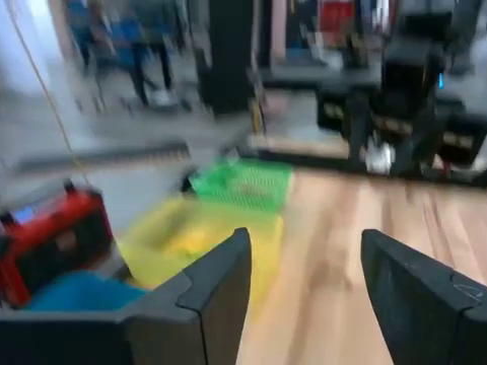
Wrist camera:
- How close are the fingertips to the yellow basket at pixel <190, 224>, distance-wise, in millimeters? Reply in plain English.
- The yellow basket at pixel <190, 224> is located 425 millimeters from the end effector's fingertips.
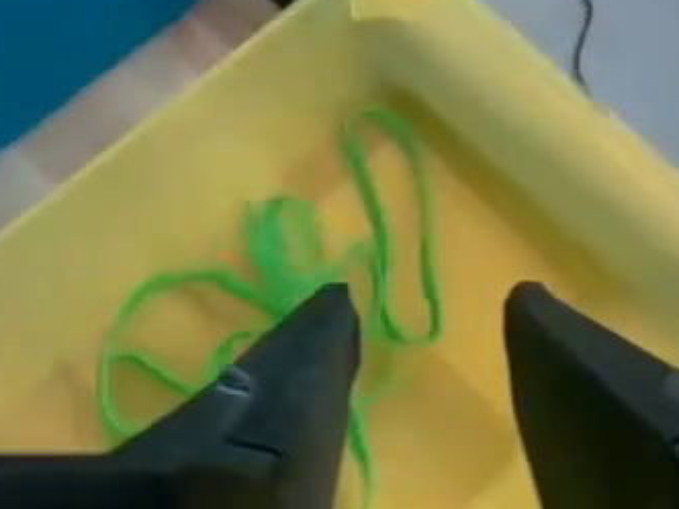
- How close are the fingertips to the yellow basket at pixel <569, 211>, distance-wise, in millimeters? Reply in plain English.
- The yellow basket at pixel <569, 211> is located 91 millimeters from the end effector's fingertips.
